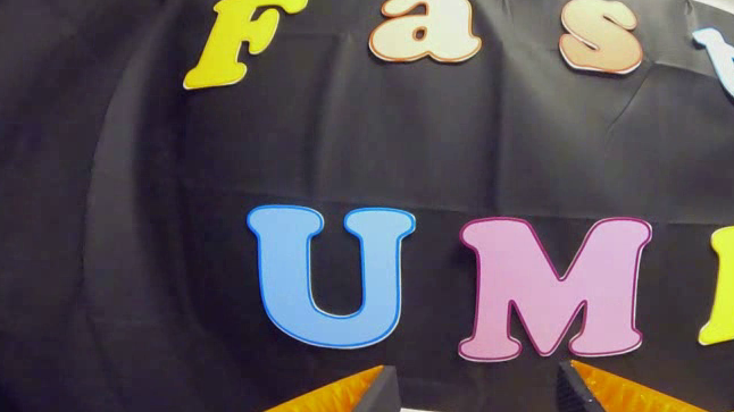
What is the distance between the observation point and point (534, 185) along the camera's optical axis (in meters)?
0.581

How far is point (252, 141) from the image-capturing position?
0.734 metres

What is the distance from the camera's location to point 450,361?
0.614 m

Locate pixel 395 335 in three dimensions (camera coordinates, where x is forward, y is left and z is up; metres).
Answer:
(0.644, -0.042, -0.275)

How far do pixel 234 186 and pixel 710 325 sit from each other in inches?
41.44

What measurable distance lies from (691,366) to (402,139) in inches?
32.06

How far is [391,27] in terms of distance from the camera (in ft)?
2.236

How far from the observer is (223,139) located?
75.7 centimetres

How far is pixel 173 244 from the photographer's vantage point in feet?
2.527

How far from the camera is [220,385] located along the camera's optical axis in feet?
2.495

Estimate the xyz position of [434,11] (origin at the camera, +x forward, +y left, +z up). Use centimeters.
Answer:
(65.8, -11.3, 46.5)

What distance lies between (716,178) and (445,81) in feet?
1.954

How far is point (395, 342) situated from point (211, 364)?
49.2 cm

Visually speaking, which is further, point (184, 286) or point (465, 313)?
point (184, 286)

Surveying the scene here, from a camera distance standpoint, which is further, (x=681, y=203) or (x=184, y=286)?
(x=184, y=286)

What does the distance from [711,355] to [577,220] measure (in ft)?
1.626

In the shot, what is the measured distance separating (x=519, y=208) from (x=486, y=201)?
0.060 m

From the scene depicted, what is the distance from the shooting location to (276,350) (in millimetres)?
714

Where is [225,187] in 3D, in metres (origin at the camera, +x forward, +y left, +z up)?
(0.747, 0.311, 0.041)

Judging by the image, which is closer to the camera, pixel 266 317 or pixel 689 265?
pixel 689 265

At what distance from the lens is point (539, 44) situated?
601 millimetres
